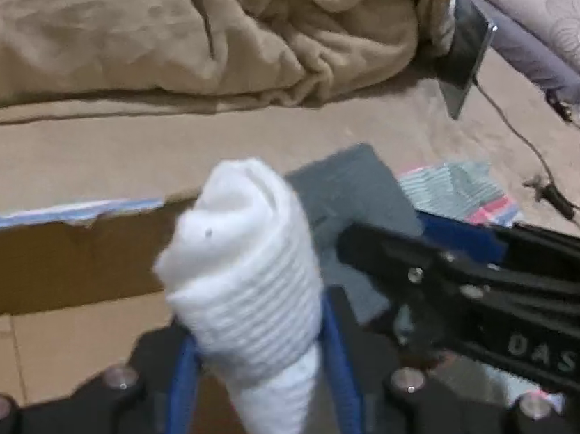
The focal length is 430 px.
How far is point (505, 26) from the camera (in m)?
1.035
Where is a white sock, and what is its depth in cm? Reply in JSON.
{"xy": [238, 269], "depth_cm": 9.8}
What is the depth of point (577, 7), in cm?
88.1
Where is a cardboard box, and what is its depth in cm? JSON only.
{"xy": [21, 313], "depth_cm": 20.3}
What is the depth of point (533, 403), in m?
0.065
